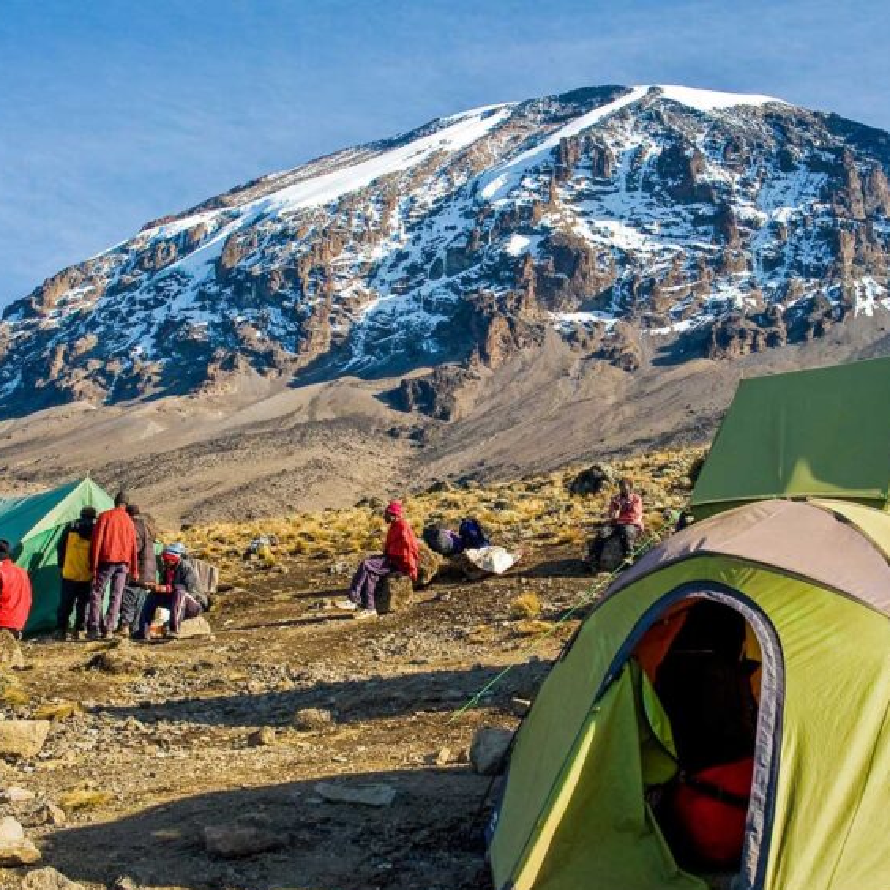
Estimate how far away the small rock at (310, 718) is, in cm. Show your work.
Edge pixels: (292, 720), (333, 717)
Actual size ~ 35.9 cm
Apparent size = sqrt((333 - 292)**2 + (720 - 717)**2) = 41 px
Focal length ~ 1050 px
Depth = focal length * actual size / apparent size = 1050 * 35.9 / 41 = 919.4 cm
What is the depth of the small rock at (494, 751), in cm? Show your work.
Edge pixels: (491, 727), (491, 775)
Actual size ~ 33.9 cm
Apparent size = 775 - 727 = 48 px
Depth = focal length * actual size / apparent size = 1050 * 33.9 / 48 = 741.6 cm
